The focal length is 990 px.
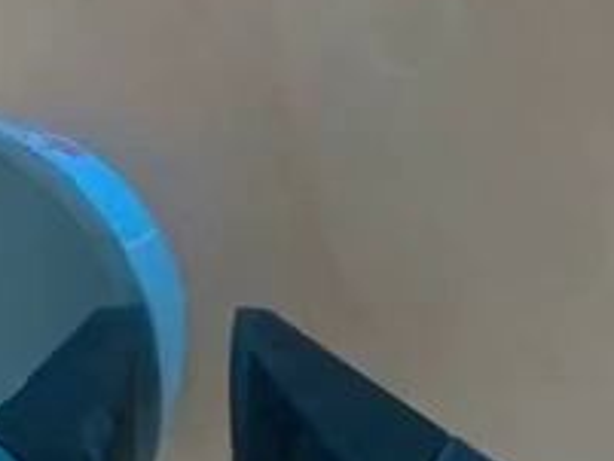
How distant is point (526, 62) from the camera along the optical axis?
139 millimetres

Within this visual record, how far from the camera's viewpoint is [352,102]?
0.139 metres

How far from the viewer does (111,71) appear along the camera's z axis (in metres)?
0.138

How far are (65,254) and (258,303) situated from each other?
30 millimetres

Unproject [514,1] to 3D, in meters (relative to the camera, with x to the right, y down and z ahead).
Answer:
(0.027, -0.030, 0.138)

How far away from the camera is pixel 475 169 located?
0.458ft

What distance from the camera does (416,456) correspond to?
75 mm

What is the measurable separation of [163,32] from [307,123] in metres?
0.024

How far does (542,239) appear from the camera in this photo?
0.461ft

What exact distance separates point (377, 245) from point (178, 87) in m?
0.035

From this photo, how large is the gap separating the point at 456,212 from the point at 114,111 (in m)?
0.049

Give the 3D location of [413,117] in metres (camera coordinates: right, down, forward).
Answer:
(0.014, -0.015, 0.139)

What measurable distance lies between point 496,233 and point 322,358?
5.3 cm

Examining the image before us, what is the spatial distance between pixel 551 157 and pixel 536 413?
0.112ft

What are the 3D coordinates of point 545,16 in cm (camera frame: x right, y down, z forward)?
(3.0, -2.8, 13.8)

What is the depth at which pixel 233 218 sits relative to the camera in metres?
0.140

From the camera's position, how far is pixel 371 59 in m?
0.138

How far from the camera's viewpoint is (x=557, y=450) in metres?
0.143
